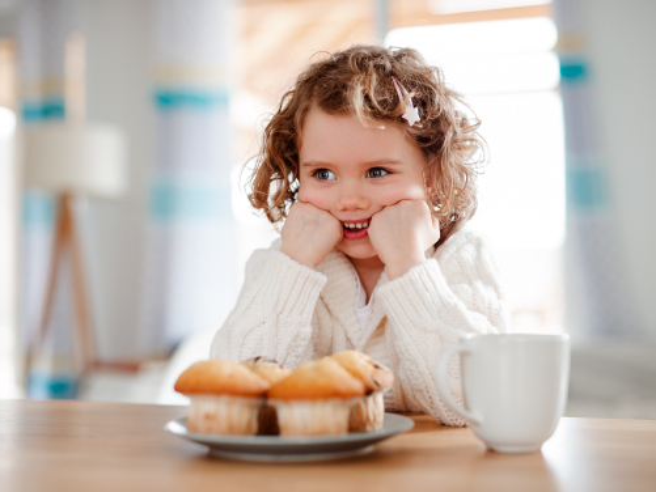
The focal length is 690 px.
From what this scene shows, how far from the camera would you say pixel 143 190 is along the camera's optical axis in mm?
3791

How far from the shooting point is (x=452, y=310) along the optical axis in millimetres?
919

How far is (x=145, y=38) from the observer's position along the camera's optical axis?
3.78m

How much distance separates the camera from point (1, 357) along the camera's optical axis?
4.15 meters

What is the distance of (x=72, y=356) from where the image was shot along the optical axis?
3.68m

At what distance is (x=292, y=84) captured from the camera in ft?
4.51

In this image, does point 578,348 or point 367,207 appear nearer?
point 367,207

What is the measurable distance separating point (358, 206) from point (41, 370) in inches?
122

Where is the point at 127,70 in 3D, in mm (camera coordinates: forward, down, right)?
(3824, -967, -1100)

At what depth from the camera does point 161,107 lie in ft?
11.6

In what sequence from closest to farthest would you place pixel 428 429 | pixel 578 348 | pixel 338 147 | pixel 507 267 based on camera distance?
pixel 428 429 → pixel 338 147 → pixel 578 348 → pixel 507 267

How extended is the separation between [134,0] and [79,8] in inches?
12.3

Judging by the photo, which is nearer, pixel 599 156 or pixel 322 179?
pixel 322 179

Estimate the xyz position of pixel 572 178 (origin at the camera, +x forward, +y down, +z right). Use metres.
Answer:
(2.95, -0.29, 1.05)

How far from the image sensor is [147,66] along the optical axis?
3792 mm

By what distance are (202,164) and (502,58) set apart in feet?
5.06

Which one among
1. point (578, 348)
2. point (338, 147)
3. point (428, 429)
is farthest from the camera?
point (578, 348)

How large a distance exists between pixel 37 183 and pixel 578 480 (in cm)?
311

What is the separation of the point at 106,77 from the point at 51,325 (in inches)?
54.5

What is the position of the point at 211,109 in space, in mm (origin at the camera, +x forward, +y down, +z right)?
(3483, -687, -584)

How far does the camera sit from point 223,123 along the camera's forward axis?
351cm

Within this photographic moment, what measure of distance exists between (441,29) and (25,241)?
2.45 meters
